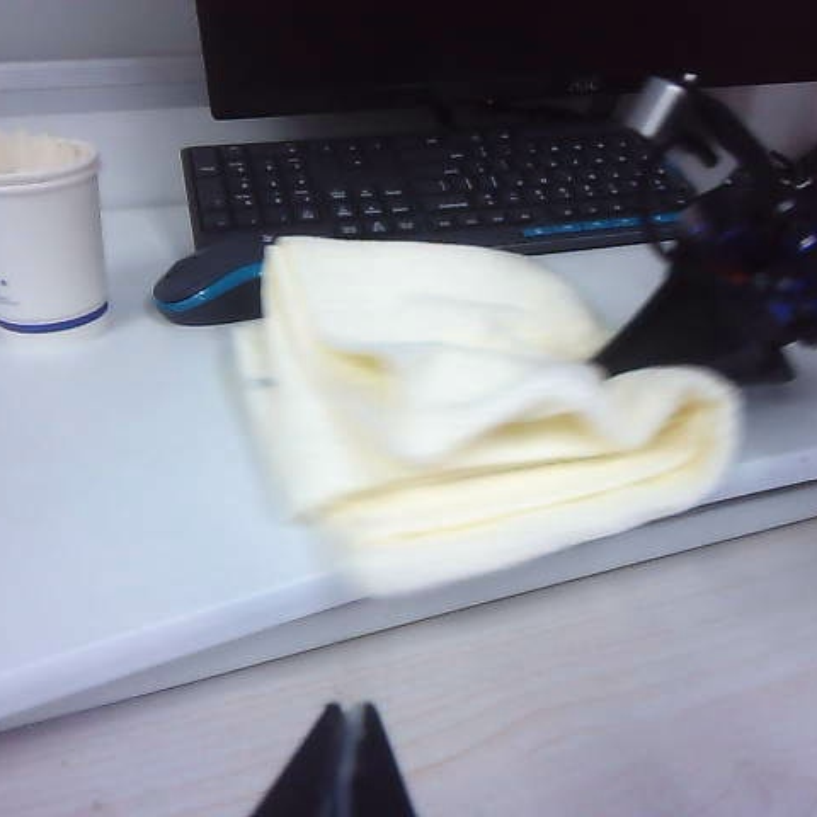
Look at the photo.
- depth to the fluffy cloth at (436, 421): 0.294 m.
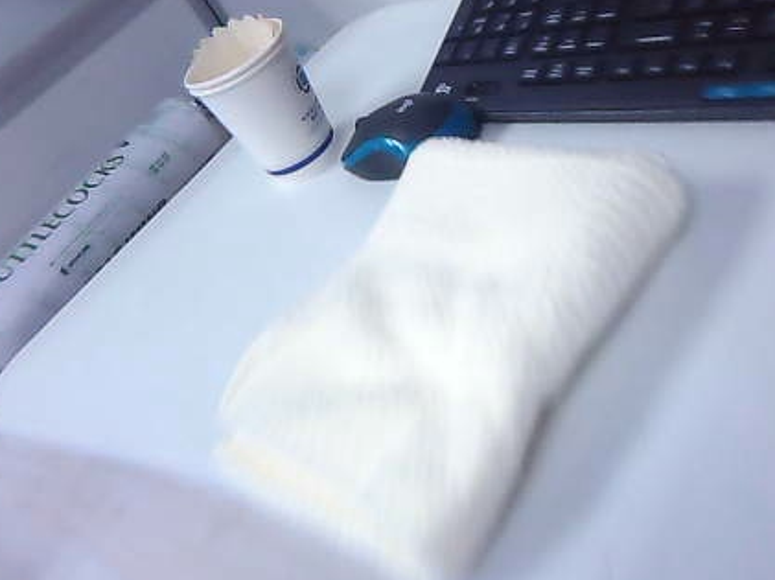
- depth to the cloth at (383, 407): 0.330 m.
